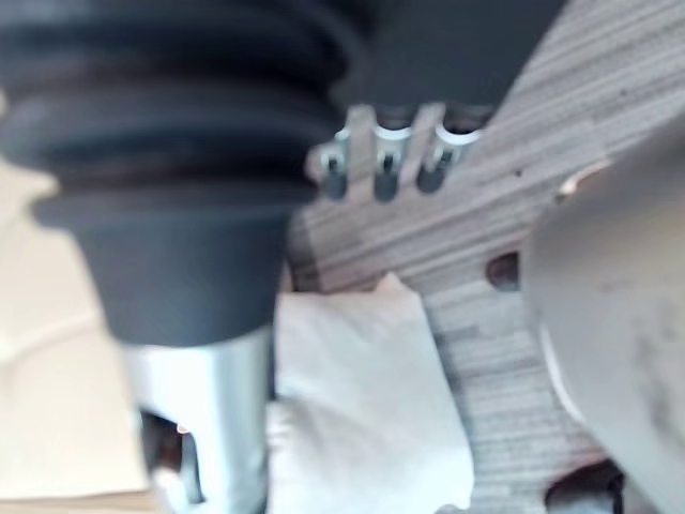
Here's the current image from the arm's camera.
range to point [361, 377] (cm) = 36.8
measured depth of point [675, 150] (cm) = 10.6
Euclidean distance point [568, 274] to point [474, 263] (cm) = 44.3
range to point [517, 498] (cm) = 47.7
